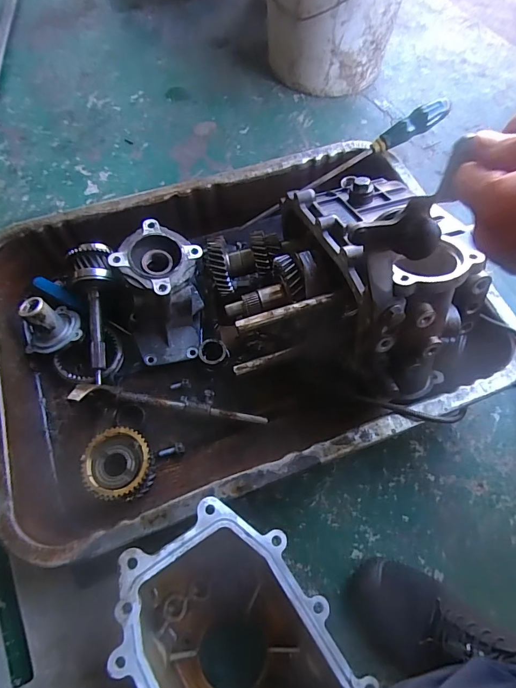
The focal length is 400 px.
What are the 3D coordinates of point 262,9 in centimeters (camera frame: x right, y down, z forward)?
(1.2, -83.2, 98.9)

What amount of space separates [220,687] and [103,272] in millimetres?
513

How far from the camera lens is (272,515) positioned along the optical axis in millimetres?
497

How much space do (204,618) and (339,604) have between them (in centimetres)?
15.4

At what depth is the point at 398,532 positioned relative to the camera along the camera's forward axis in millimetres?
492

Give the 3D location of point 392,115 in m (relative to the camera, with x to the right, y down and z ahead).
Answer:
(0.275, -0.468, 0.813)

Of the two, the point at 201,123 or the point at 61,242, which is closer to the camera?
the point at 61,242

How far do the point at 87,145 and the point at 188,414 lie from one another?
0.571 m

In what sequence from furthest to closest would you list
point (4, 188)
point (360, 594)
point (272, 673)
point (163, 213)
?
point (4, 188) > point (163, 213) > point (360, 594) > point (272, 673)

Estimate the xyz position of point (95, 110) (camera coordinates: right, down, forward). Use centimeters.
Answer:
(-32.6, -46.7, 79.6)

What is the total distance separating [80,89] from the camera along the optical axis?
0.811 m

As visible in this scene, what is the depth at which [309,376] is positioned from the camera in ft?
1.844

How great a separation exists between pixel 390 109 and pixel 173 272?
62.5 centimetres

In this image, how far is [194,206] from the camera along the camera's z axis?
0.605m

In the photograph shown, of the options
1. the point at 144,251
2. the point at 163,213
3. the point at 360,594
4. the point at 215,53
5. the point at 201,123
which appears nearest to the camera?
the point at 360,594

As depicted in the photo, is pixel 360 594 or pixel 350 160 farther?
pixel 350 160

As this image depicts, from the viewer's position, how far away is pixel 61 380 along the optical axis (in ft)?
1.794

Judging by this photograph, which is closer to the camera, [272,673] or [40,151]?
[272,673]

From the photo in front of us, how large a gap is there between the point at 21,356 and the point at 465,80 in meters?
1.013

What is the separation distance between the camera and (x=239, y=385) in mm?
566

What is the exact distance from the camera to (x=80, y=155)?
2.428 ft

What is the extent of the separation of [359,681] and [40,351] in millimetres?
511

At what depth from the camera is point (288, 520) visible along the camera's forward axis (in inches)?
19.55
